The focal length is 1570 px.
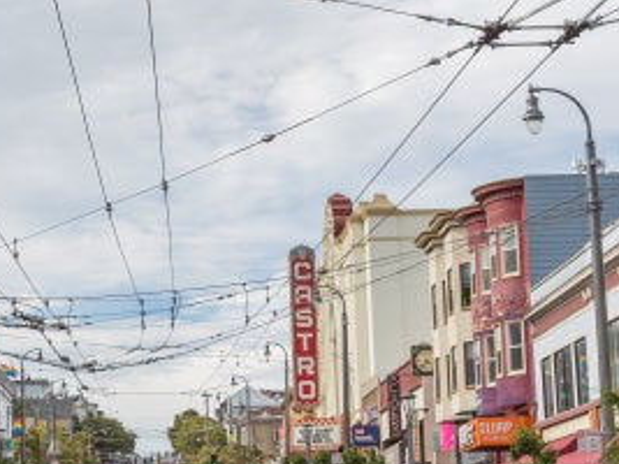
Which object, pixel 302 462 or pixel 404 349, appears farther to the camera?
pixel 404 349

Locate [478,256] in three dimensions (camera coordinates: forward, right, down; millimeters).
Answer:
(55634, 5844, 856)

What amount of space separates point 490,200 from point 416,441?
19.0m

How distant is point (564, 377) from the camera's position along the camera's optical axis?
1901 inches

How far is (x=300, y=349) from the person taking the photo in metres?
72.8

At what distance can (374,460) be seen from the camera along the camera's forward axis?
48.2 meters

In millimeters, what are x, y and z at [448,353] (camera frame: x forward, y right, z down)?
(59912, 5193, 4582)

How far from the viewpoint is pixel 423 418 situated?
6790 cm

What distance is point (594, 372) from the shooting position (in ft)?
146

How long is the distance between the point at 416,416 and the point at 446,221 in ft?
43.9

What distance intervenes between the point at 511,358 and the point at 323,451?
70.4 feet

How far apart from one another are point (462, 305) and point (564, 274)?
9.69 metres

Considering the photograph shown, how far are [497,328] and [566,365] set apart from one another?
22.0 feet

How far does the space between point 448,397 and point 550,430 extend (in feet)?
35.7

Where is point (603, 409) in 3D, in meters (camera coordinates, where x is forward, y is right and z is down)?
(26.72, 4.86, 2.95)

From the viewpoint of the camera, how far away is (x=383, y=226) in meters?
78.5

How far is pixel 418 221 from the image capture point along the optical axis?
78.5 meters

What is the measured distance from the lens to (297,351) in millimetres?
72551

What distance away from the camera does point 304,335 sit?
7329cm
